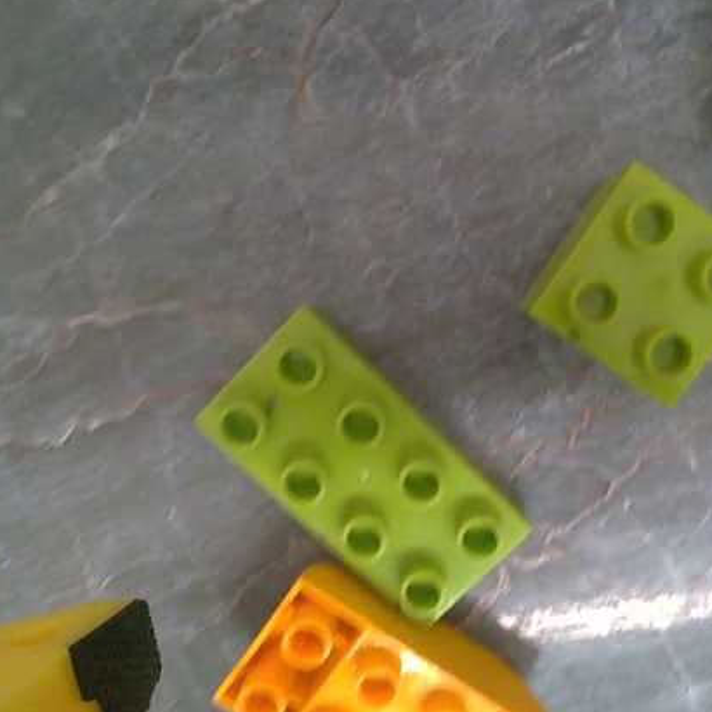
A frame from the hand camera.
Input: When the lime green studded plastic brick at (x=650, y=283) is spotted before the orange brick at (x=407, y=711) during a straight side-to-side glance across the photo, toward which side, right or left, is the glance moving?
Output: left
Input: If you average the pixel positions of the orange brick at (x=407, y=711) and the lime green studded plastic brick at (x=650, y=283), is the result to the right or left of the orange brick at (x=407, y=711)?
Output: right
